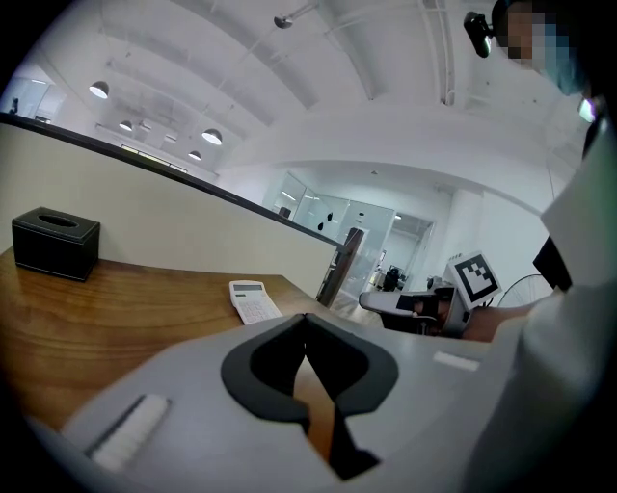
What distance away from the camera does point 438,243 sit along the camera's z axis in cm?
244.9

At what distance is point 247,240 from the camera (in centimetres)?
52.9

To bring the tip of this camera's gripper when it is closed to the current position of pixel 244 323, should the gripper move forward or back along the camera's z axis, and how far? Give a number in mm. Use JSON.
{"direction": "forward", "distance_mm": 186}

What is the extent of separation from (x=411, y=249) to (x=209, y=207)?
459.5 cm

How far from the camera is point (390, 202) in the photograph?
315.8 centimetres

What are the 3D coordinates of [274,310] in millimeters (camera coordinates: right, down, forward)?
(-89, 186, 385)

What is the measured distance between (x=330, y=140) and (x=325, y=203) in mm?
2332

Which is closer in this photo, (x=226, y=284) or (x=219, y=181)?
(x=226, y=284)

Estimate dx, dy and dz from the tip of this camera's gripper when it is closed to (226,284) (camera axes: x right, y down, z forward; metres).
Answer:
(-0.267, 0.077, 0.321)

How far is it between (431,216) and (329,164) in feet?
8.36

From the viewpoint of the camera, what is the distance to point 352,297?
3360 mm

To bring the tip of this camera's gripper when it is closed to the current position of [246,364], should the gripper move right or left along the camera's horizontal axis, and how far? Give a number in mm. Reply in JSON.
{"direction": "left", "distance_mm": 34}

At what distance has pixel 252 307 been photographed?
350mm

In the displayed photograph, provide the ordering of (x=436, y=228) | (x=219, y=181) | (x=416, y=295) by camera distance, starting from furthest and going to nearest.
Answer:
1. (x=219, y=181)
2. (x=436, y=228)
3. (x=416, y=295)

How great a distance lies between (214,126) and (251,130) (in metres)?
1.10

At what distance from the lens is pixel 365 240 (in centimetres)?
347.2

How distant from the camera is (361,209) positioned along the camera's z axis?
3.69m

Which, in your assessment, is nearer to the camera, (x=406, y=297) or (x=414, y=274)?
(x=406, y=297)

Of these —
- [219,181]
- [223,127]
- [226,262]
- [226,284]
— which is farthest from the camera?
[219,181]

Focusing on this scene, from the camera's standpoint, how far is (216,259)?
0.46 m

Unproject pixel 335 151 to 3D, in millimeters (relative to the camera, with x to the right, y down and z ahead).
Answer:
(456, -1426, 1985)

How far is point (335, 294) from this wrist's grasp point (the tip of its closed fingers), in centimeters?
176.6

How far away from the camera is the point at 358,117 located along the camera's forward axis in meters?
1.84

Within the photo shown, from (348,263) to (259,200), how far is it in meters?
2.59

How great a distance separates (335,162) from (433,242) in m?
2.62

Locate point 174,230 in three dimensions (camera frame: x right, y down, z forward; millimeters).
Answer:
(-373, -40, 328)

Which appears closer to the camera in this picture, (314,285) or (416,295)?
(416,295)
